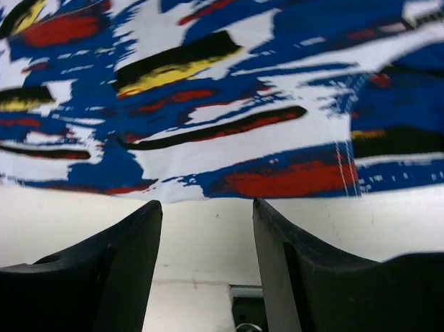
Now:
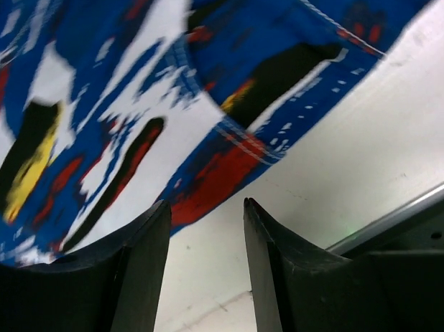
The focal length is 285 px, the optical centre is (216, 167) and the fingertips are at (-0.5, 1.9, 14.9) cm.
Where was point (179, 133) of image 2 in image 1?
[307, 128]
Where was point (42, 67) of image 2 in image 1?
[255, 17]
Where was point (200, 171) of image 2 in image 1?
[296, 164]
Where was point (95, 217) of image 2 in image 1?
[178, 140]
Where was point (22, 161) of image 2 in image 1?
[172, 62]
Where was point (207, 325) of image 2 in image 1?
[164, 289]
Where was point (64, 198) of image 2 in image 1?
[172, 109]
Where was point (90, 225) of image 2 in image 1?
[169, 143]
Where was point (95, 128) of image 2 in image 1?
[247, 81]
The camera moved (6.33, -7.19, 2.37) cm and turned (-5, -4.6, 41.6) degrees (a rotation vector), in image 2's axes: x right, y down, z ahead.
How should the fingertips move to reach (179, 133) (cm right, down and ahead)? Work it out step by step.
Same point in image 1: (307, 128)
Lens distortion: small
With the camera's turn undone = (307, 128) rotated by (5, 4.6, -41.6) degrees = (273, 41)
Disparity in x = 273 − 179 = 94 px
Pixels from centre = 273 − 216 = 57 px
Depth = (focal length × move right − pixels from centre × move ahead) / disparity = (285 × 6.33 − 57 × 2.37) / 94 = (1804.05 − 135.09) / 94 = 1668.96 / 94 = 17.8 cm
Right of the camera = (x − centre x) × depth / focal length = (179 − 216) × 17.8 / 285 = -2.3 cm
Down from the camera = (y − centre y) × depth / focal length = (133 − 167) × 17.8 / 285 = -2.1 cm
From the fingertips = (right, down, depth) − fingertips = (-2.3, -2.1, 17.8) − (-0.5, 1.9, 14.9) = (-1.8, -4.0, 2.9) cm
Would the fingertips close on that exact spot? no
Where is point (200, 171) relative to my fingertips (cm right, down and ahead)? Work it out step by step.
Same point in image 1: (296, 164)
Lens distortion: small
With the camera's turn undone = (296, 164) rotated by (5, 4.6, -41.6) degrees = (288, 78)
Disparity in y = 78 − 171 = -93 px
Pixels from centre = 78 − 167 = -89 px
Depth = (focal length × move down − pixels from centre × move ahead) / disparity = (285 × (-7.19) − (-89) × 2.37) / (-93) = (-2049.15 − (-210.93)) / (-93) = -1838.22 / (-93) = 19.8 cm
Right of the camera = (x − centre x) × depth / focal length = (200 − 216) × 19.8 / 285 = -1.1 cm
Down from the camera = (y − centre y) × depth / focal length = (171 − 167) × 19.8 / 285 = 0.3 cm
From the fingertips = (right, down, depth) − fingertips = (-1.1, 0.3, 19.8) − (-0.5, 1.9, 14.9) = (-0.6, -1.6, 4.9) cm
Would the fingertips close on that exact spot? no
